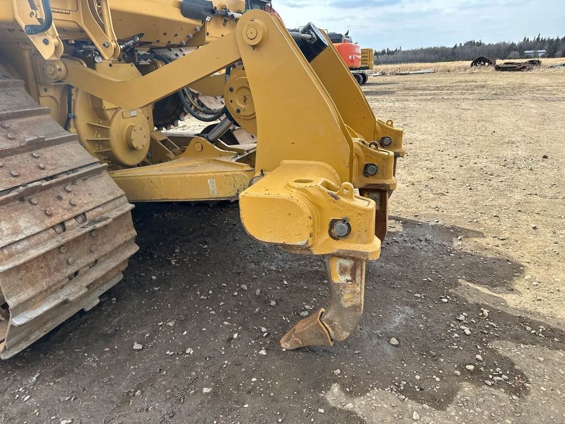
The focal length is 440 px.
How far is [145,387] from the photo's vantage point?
7.48 feet

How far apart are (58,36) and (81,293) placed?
1529 millimetres

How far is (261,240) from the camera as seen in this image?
2.18 meters

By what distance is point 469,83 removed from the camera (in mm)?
20562

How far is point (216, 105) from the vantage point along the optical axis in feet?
16.8

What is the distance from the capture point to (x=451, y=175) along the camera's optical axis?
623 centimetres

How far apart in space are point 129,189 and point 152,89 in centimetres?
68

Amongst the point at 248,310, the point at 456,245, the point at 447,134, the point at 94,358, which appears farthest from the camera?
the point at 447,134

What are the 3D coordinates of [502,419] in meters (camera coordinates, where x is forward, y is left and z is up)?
(2.06, -1.02, -0.97)

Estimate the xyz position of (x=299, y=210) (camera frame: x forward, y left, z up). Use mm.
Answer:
(2039, -77, 6)

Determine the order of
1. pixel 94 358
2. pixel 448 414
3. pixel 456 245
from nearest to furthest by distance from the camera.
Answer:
pixel 448 414 < pixel 94 358 < pixel 456 245

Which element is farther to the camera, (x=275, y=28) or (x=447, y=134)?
(x=447, y=134)

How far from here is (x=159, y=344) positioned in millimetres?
2631

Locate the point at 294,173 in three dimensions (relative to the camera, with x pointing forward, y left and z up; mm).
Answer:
(2398, -67, 210)

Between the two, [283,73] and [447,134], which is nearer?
[283,73]

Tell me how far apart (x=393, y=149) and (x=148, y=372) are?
2649 mm

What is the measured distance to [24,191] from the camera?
219cm

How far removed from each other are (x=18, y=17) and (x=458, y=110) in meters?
12.1

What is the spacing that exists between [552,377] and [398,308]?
94 centimetres

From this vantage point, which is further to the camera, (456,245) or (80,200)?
(456,245)

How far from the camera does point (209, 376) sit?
236 cm

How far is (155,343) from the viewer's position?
8.66ft

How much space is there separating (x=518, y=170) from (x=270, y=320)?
509 cm
